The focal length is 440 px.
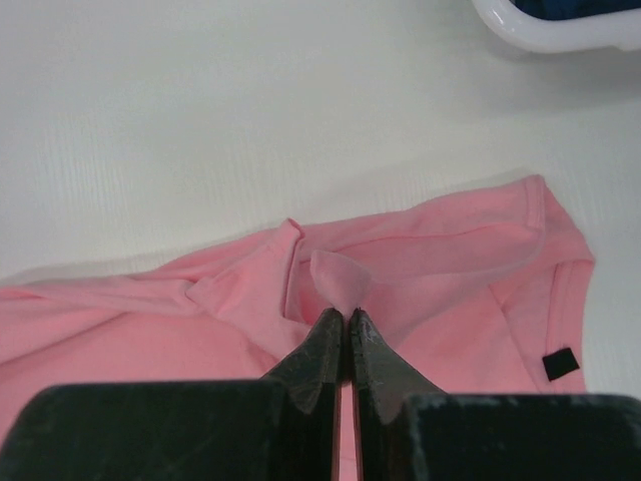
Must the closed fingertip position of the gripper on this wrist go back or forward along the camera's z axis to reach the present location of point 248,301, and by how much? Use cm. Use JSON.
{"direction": "forward", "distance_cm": 12.1}

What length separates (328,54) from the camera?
0.30 m

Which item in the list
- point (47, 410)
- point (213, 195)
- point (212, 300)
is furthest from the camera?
point (213, 195)

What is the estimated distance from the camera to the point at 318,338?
11.1cm

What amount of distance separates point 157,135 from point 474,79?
0.23m

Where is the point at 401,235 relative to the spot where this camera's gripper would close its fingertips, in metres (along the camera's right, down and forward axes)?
(0.043, -0.031, 0.135)

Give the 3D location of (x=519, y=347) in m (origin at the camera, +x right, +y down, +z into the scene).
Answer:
(0.133, 0.071, 0.280)

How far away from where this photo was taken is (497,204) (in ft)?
0.92

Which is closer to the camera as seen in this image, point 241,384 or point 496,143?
point 241,384

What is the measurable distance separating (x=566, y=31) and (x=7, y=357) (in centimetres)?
39.4

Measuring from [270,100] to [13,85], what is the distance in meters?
0.19

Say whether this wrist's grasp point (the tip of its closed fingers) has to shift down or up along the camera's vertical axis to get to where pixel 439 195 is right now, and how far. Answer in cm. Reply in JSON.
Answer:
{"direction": "up", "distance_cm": 5.9}

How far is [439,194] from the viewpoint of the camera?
293mm

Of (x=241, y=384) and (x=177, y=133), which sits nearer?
(x=241, y=384)

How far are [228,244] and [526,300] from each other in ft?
0.68

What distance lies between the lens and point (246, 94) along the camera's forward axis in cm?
31.2

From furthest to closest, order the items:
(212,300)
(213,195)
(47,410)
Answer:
1. (213,195)
2. (212,300)
3. (47,410)

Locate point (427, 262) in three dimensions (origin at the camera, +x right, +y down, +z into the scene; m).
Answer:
(0.068, 0.014, 0.271)

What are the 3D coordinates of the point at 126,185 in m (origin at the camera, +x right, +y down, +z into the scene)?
(-0.138, -0.039, 0.321)

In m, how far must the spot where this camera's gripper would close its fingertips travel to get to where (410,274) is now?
0.13

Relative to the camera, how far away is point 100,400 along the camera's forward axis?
3.4 cm

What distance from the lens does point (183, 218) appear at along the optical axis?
31.5 cm

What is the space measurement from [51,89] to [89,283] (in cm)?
14.5

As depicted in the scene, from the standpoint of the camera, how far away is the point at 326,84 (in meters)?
0.30

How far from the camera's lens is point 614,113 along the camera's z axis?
27.9 centimetres

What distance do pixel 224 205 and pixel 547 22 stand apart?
0.733ft
